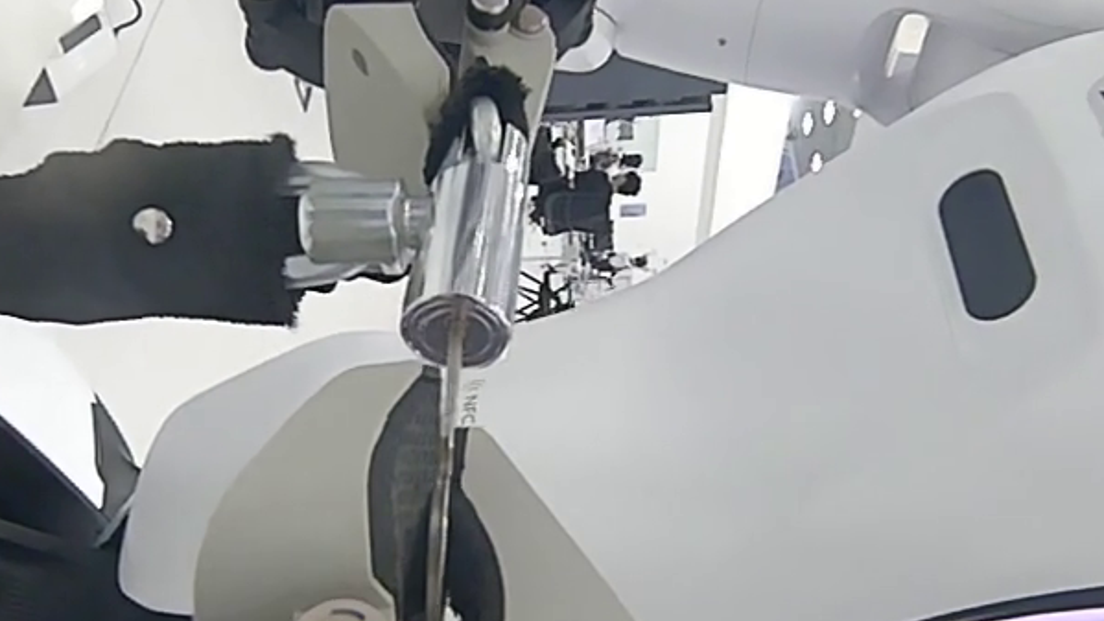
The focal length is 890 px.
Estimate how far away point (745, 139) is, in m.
5.099
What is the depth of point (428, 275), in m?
0.149
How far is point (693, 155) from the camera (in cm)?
539.1
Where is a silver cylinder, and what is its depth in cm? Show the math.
Position in the image: (467, 268)
Edges: (431, 226), (522, 247)
Size in pixels = sqrt((522 - 431)**2 + (247 - 226)**2) = 93 px
True size ~ 1.6 cm
Depth = focal length * true size / size in pixels = 890 * 1.6 / 93 = 15.3 cm
